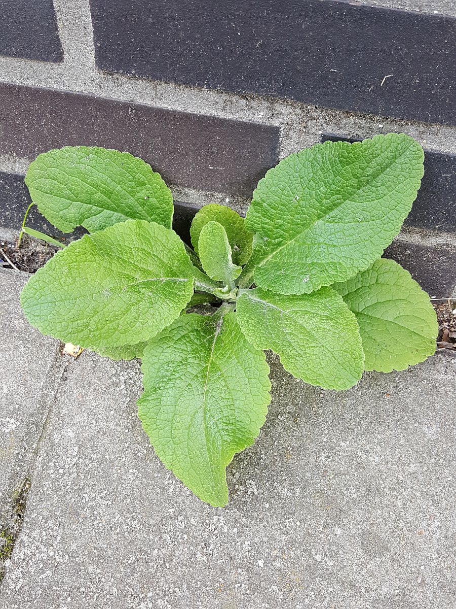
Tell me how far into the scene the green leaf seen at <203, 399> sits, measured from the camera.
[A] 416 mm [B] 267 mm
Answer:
A
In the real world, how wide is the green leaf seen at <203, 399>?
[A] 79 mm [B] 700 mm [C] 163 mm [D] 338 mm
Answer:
A
